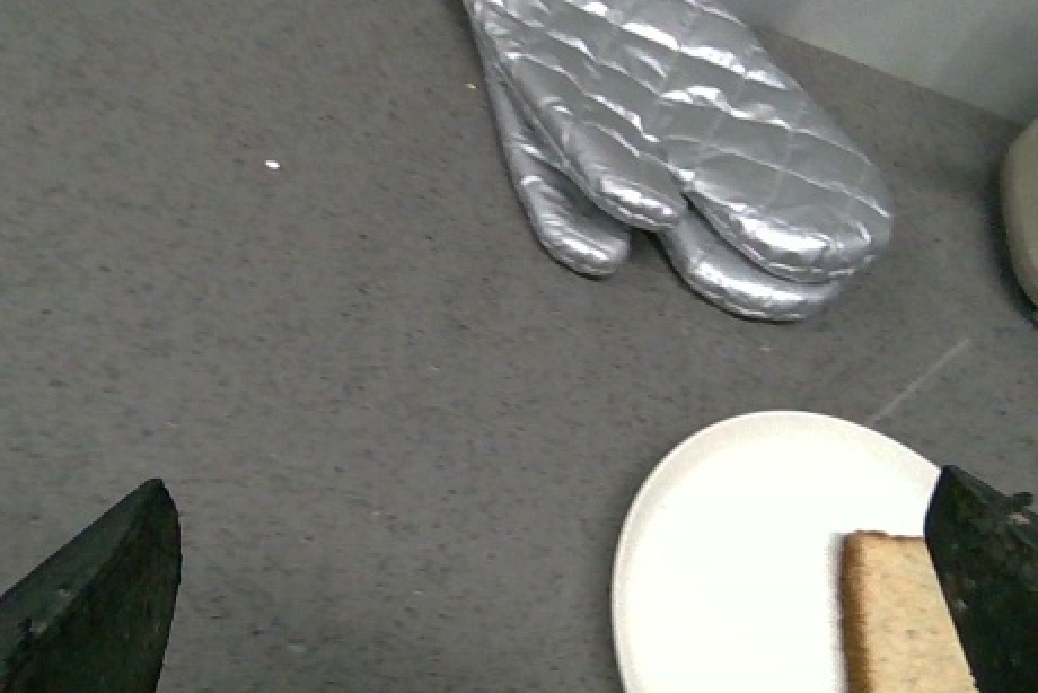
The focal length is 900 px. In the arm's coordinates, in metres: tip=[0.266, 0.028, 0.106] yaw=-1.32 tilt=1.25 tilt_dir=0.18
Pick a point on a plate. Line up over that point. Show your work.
Plate: at (732, 601)
Spot straight below the gripper: below the image
Offset right in the image ≈ 0.143 m
Offset up in the image ≈ 0.095 m
Image right, in the arm's axes = (cos(yaw), sin(yaw)) = (cos(-1.32), sin(-1.32)) = (0.248, -0.969)
Image up, in the arm's axes = (-sin(yaw), cos(yaw)) = (0.969, 0.248)
Move = offset right × image right + offset up × image up = 0.143 × (0.248, -0.969) + 0.095 × (0.969, 0.248) = (0.128, -0.115) m
Target = tip + move = (0.266, 0.028) + (0.128, -0.115) = (0.394, -0.087) m
Distance to move = √(0.128² + (-0.115)²) = 0.172 m
Already lined up (within 0.02 m)? 0.172 ≥ 0.02, so no
